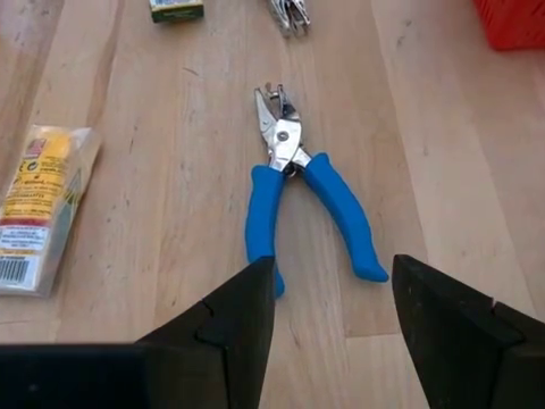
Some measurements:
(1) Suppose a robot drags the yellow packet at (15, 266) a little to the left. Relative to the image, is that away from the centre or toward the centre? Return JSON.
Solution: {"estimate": "away from the centre"}
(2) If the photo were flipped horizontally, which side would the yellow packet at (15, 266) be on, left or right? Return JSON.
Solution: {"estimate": "right"}
